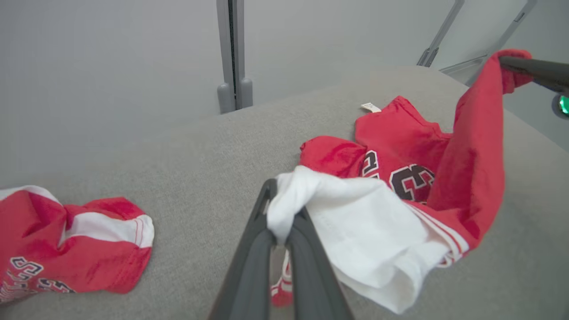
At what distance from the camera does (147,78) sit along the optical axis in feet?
1.700

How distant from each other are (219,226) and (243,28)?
21.07 inches

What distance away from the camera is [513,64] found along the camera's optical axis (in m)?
0.217

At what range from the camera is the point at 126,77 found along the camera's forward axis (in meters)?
0.491

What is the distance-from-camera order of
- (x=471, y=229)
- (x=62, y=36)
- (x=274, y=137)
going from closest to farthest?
(x=471, y=229) < (x=274, y=137) < (x=62, y=36)

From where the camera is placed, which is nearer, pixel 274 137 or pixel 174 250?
pixel 174 250

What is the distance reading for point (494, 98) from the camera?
0.205m

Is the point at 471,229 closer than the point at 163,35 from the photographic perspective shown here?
Yes

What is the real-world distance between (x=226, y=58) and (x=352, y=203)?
60.9 cm

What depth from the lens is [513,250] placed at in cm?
25.6

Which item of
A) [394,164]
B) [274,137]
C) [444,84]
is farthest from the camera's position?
[444,84]

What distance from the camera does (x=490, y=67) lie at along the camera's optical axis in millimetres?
222

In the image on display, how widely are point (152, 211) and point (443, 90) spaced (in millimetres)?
630

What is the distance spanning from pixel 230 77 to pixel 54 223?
1.823 ft

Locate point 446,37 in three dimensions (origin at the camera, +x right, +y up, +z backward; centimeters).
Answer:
(78.8, 64.2, -102.1)

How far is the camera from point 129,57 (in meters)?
0.467

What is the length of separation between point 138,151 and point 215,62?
38.2 cm

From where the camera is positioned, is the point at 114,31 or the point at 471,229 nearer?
the point at 471,229

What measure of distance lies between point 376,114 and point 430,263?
31.5 centimetres

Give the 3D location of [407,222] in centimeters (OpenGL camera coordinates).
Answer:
(6.7, -2.9, -11.8)

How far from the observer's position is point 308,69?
2.522 feet

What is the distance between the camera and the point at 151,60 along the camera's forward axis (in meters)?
0.495

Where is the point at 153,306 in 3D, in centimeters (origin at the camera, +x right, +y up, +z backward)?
(-11.5, -12.0, -18.5)
